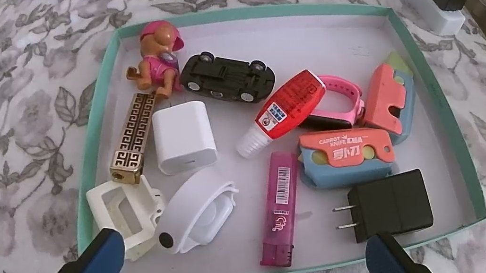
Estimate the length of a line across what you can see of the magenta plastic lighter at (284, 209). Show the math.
True size: about 1.9 cm
Opposite edges: (266, 208), (295, 211)
Size in the image = sqrt((295 - 266)^2 + (211 - 208)^2) = 29 px
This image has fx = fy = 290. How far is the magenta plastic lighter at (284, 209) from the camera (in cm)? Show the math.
Depth = focal length * true size / size in the image = 290 * 1.9 / 29 = 19.0 cm
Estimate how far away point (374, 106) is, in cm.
20.8
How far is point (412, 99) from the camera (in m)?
0.214
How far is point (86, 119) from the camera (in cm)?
24.3
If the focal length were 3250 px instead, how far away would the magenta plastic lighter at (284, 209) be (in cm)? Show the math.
Depth = focal length * true size / size in the image = 3250 * 1.9 / 29 = 212.9 cm
